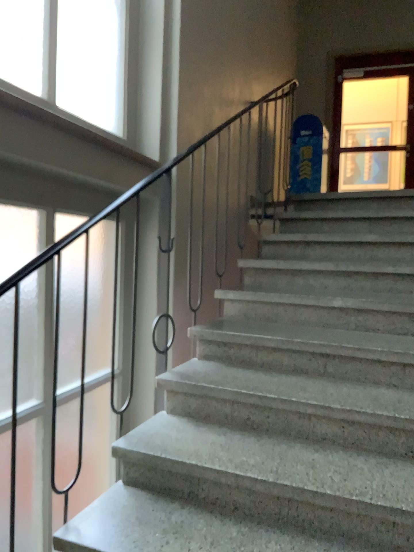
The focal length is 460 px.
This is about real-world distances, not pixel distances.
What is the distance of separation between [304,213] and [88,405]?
6.34ft

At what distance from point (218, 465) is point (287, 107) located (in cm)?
333

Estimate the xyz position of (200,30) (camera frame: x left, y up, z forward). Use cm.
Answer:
(4, 155, 300)

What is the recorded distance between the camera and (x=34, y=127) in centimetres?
162

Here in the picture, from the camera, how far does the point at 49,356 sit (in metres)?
1.91

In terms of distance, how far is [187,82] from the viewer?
2.83 m

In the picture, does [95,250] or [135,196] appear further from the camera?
[135,196]

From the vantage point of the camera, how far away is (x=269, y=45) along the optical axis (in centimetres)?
476

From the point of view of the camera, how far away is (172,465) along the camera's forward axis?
1.58m

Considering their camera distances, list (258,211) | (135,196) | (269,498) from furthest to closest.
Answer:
(258,211) > (135,196) > (269,498)

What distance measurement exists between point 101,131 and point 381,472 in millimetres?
1712

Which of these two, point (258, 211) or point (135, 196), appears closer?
point (135, 196)

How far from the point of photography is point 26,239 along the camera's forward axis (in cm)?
191

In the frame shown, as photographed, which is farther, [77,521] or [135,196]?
[135,196]

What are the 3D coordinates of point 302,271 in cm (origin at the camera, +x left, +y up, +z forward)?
(-55, -1, 269)

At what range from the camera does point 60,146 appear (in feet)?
5.86

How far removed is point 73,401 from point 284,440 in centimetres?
99

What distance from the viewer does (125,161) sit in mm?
2197

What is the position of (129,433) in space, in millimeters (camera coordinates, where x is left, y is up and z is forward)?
(293, -623, 1771)

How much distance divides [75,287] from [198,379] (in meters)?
0.64

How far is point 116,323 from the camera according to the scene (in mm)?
1769

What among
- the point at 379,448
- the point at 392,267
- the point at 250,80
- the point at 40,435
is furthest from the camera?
the point at 250,80

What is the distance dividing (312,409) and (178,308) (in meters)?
1.31
